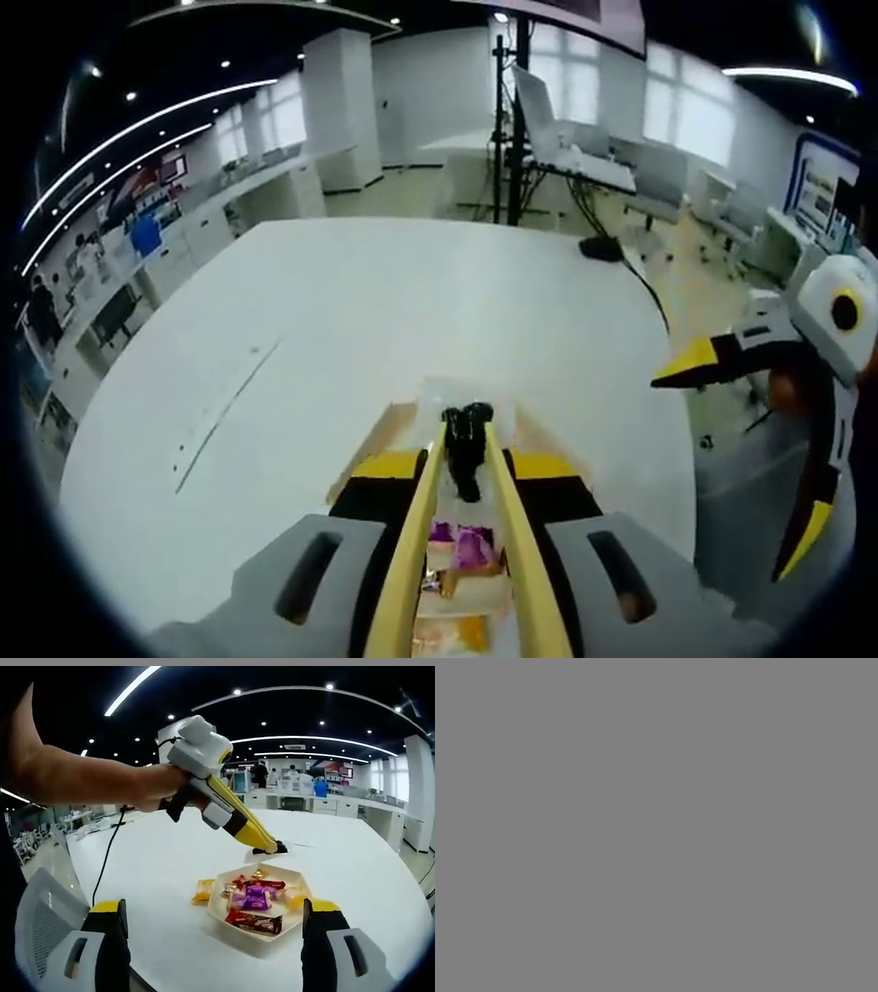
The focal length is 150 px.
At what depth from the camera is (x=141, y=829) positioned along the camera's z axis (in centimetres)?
91.6

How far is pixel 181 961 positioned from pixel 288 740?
20.381 ft

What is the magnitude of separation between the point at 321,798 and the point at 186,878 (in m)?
2.323

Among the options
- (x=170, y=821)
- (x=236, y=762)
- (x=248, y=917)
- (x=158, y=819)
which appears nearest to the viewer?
(x=248, y=917)

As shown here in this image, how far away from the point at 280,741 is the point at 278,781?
3866 millimetres

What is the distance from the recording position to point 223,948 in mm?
183

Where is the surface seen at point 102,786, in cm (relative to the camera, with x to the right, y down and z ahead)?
(-16.1, -6.1, 16.1)

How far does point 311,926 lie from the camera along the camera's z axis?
2.45 inches

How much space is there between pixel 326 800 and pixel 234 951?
7.906ft

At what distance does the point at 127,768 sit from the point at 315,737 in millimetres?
5499

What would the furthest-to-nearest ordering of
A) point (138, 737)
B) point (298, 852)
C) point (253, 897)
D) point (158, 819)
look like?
point (138, 737) → point (158, 819) → point (298, 852) → point (253, 897)

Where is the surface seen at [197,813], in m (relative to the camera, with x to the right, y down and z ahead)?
(-0.166, -0.129, 1.225)

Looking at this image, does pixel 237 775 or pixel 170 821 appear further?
pixel 237 775

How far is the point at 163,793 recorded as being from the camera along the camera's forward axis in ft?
0.647

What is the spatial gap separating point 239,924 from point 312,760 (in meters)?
6.975

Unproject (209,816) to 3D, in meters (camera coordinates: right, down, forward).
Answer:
(-0.009, -0.016, 0.184)

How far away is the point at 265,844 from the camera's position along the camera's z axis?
7.84 inches

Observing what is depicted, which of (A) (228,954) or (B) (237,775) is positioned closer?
(A) (228,954)

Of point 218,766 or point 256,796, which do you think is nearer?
point 218,766

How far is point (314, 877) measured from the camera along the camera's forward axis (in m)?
0.322

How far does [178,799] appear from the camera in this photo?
0.181 metres

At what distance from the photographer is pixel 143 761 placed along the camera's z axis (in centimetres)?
494.2

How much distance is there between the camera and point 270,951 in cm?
16.4
